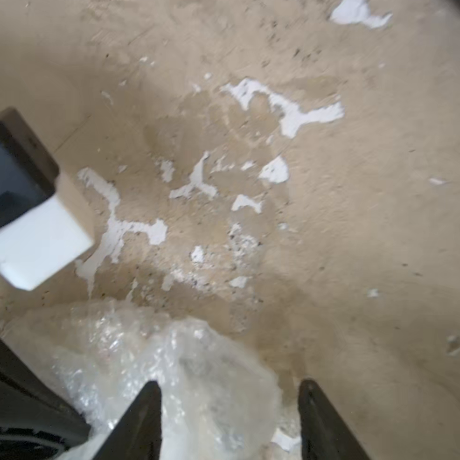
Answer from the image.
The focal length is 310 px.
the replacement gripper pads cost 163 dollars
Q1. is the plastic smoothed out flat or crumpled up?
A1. crumpled up

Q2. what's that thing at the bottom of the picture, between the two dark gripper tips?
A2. it's a crumpled piece of clear plastic, like a bag or wrap.

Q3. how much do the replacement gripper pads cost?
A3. 163 dollars

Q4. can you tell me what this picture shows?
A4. a gripper's dark fingers are near some crumpled clear plastic on a worn tan surface with white patches, and a black and white object sits at the left edge.

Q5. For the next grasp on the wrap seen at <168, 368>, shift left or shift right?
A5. Left, judging by the image.

